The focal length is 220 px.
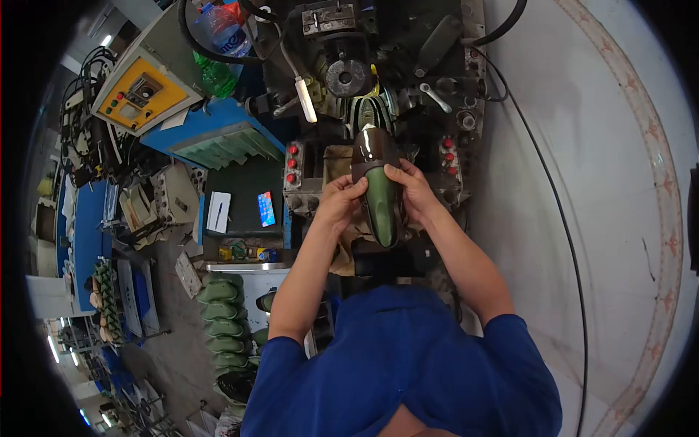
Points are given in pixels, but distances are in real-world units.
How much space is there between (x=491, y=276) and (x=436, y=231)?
15.2 cm

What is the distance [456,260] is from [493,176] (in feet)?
3.018

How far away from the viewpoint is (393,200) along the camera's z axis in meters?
0.458

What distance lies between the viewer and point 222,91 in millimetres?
471

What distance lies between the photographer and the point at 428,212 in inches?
18.09

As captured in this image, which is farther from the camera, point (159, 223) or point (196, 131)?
point (159, 223)

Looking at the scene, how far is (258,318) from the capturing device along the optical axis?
84.4 cm

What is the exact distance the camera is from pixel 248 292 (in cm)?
87.2

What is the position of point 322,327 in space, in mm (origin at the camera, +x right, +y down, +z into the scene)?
(-233, 579, 1106)

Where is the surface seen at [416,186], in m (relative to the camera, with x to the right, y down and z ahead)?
(0.101, -0.068, 0.435)

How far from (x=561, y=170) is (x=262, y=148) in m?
1.150

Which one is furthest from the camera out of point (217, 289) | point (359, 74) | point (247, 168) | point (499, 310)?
point (247, 168)

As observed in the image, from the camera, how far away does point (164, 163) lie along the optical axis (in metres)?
1.072

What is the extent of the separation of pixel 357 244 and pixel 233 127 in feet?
1.977

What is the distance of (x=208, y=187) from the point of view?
3.358 ft

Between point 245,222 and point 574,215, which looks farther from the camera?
point 245,222

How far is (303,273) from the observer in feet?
1.412

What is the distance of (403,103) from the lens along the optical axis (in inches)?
19.77

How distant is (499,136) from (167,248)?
3.075 m

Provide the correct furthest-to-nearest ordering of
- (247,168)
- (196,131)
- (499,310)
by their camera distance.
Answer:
(247,168) → (196,131) → (499,310)

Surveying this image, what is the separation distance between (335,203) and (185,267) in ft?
5.314

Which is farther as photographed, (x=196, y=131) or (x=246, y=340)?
(x=246, y=340)

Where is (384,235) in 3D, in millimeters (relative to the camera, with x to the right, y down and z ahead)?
(39, 29, 445)
